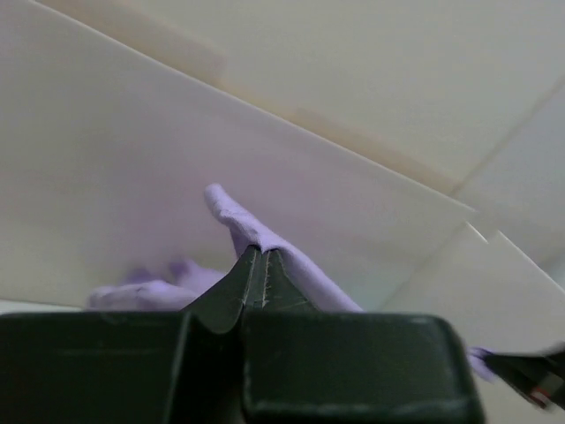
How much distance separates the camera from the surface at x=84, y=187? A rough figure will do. approximately 0.56 meters
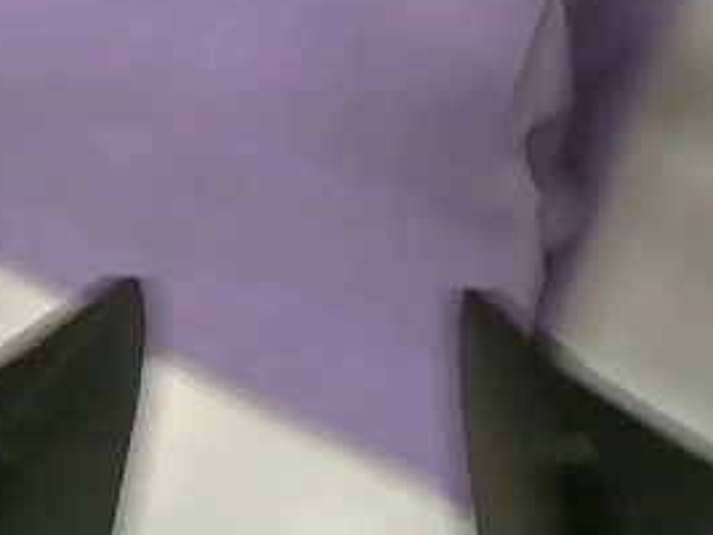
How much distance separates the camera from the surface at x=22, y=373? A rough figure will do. approximately 0.11 meters
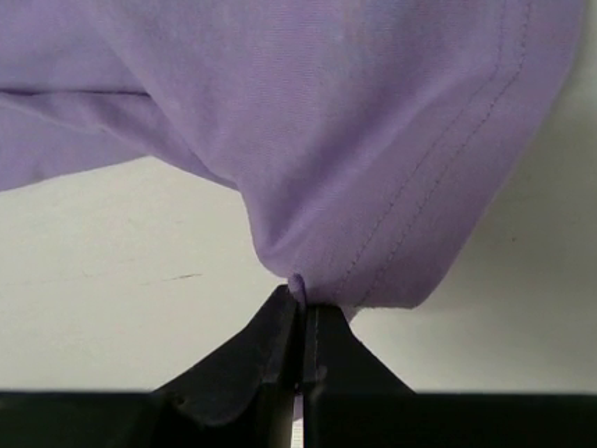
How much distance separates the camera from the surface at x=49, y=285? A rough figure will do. approximately 0.29 meters
